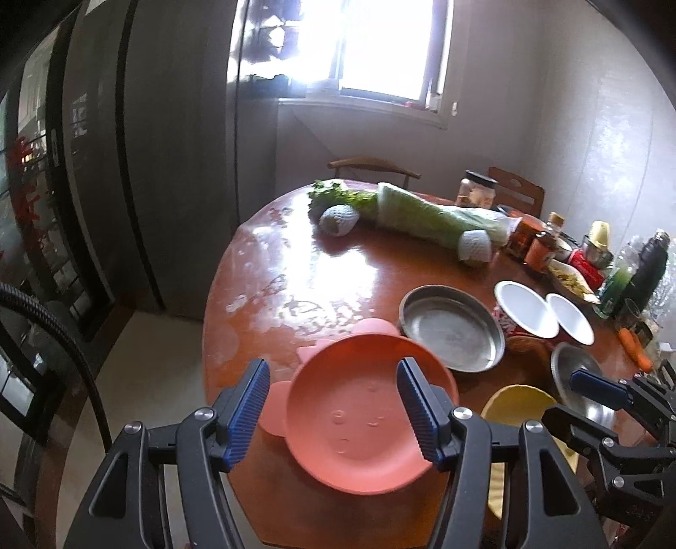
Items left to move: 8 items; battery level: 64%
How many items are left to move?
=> 8 items
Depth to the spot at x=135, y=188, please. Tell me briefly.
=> It's about 729 mm away.
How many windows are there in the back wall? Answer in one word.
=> One
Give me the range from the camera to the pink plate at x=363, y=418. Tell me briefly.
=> About 204 mm.
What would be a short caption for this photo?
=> Robot grippers at a cluttered dining table
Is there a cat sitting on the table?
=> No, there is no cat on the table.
